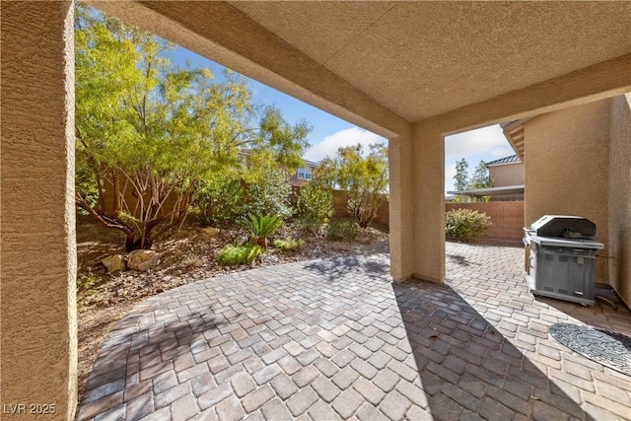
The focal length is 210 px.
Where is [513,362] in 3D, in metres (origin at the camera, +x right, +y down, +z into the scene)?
(1.88, 1.44, 2.04)

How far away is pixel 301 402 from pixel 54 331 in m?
1.63

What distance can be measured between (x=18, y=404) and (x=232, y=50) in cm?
270

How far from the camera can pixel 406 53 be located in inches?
92.2

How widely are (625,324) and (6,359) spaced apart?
568cm

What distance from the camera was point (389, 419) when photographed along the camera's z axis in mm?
1518

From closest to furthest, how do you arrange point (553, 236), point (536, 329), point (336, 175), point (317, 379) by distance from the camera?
point (317, 379)
point (536, 329)
point (553, 236)
point (336, 175)

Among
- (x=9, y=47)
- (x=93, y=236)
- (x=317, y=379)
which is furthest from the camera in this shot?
(x=93, y=236)

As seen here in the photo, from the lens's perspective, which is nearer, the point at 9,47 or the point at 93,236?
the point at 9,47

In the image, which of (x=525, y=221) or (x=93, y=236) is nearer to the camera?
(x=525, y=221)

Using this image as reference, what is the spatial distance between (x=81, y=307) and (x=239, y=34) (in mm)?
4310

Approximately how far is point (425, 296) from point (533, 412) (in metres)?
1.99

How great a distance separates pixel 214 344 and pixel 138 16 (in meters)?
3.05

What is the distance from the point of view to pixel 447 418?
4.97ft

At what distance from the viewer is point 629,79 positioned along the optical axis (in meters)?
2.37

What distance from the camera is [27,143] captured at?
1124 millimetres

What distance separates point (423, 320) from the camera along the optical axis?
278 centimetres

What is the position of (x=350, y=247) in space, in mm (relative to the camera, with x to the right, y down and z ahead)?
(1253, 1341, 7672)

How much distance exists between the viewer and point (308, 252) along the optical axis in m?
6.80

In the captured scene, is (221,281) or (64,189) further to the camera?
(221,281)

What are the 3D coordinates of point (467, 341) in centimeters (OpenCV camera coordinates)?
(167, 144, 236)

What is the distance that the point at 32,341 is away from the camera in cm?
114

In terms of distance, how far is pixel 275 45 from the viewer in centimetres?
218
